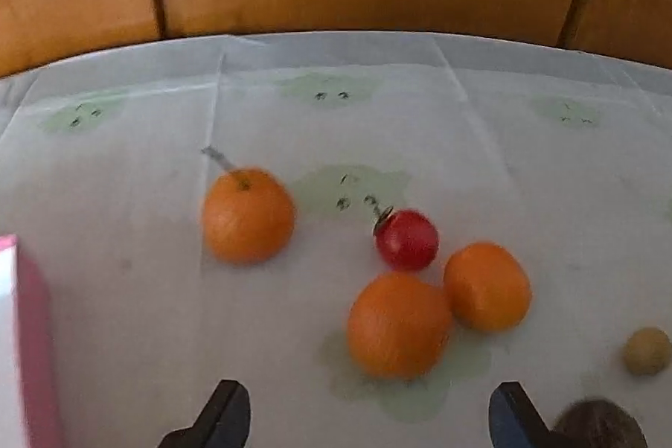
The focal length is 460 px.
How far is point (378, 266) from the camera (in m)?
0.206
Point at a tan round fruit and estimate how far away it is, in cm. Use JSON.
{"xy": [646, 350], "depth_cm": 17.5}
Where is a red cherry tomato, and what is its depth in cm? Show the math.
Position in the image: (406, 236)
Edges: (375, 240), (438, 240)
Size in pixels = 438 - 375 = 63 px
Real size: about 2.8 cm
Distance from the camera = focal length * real size / size in pixels = 460 * 2.8 / 63 = 20.4 cm
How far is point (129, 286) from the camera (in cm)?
18.2
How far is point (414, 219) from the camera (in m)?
0.197
